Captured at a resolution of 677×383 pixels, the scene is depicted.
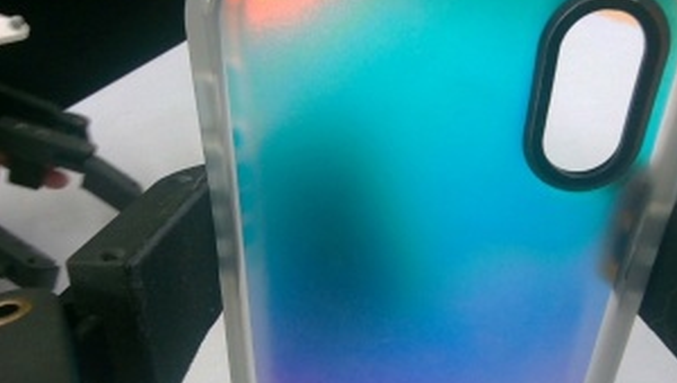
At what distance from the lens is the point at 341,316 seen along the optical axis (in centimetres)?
9.3

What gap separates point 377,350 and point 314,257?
2.3cm

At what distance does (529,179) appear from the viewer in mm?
80

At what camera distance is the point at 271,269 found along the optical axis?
92 millimetres

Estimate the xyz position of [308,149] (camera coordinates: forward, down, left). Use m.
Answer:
(0.083, -0.007, 0.005)

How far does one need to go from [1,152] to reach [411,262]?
0.954ft

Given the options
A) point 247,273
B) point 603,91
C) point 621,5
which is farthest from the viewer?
point 603,91

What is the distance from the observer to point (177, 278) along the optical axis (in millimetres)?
80

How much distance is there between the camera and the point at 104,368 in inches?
2.93

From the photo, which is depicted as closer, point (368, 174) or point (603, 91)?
point (368, 174)

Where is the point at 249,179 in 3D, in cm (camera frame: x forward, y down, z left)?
(8.6, -0.2, 1.5)

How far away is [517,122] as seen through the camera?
0.077 m

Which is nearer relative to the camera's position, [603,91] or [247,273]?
[247,273]

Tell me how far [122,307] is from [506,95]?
2.56 inches

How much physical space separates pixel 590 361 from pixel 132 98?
48.5 centimetres

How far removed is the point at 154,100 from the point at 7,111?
0.186m

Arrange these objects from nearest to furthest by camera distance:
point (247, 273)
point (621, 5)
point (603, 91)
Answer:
point (621, 5), point (247, 273), point (603, 91)

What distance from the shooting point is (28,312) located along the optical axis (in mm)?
70

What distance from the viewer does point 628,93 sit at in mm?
320

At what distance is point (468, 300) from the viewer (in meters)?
0.089

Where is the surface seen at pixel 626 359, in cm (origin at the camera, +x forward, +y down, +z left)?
(21.4, 7.8, -13.4)

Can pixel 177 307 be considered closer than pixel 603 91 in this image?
Yes

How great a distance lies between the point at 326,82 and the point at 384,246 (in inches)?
1.20
